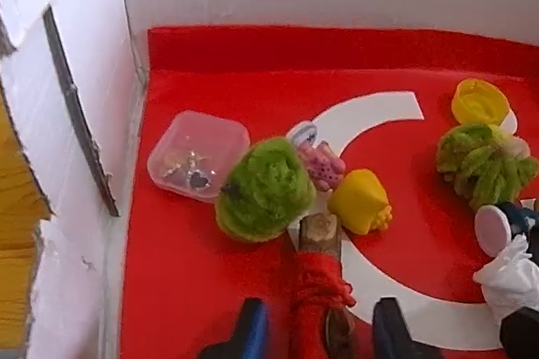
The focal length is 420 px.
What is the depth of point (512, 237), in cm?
14.5
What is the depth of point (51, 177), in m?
0.098
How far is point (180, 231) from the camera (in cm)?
15.0
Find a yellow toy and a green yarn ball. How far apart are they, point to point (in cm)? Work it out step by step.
Yellow toy: at (358, 202), depth ~ 14.8 cm
Green yarn ball: at (267, 190), depth ~ 13.1 cm
Difference across the image ~ 3.0 cm
Depth difference = 14.8 - 13.1 = 1.7 cm
Distance = sqrt(difference across the image**2 + depth difference**2) = sqrt(3.0**2 + 1.7**2) = 3.4 cm
